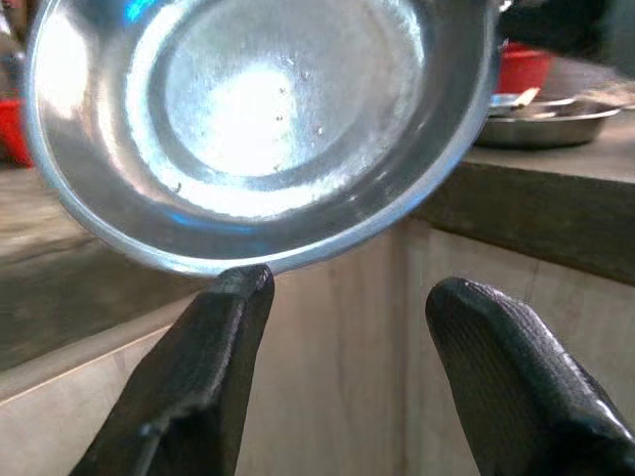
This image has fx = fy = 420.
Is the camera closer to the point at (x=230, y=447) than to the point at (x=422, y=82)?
yes
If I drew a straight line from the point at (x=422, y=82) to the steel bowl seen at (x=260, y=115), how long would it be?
2.8 inches
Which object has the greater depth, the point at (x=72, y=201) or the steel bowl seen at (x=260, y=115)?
the steel bowl seen at (x=260, y=115)
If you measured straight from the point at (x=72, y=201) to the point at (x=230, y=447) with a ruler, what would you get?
4.7 inches
